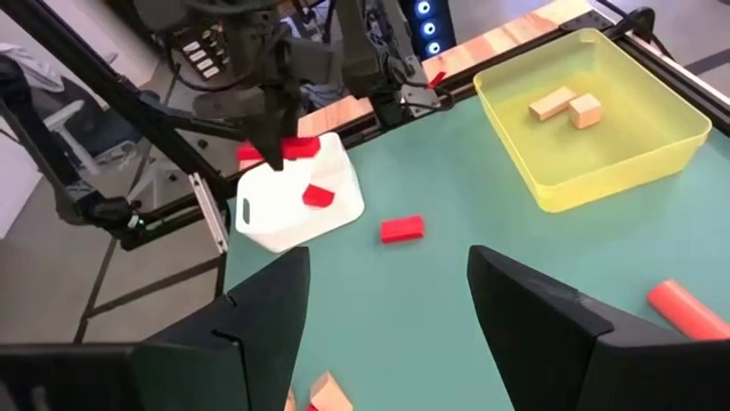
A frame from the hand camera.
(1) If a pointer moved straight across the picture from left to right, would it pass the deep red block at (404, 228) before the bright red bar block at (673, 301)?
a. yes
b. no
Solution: a
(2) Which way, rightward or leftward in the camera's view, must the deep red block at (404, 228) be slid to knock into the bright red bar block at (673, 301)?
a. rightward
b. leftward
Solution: a
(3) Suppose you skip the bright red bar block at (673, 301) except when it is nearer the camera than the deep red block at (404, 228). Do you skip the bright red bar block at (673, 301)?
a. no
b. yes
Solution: a
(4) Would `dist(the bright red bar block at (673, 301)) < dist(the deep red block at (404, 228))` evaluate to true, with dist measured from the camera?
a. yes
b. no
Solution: a
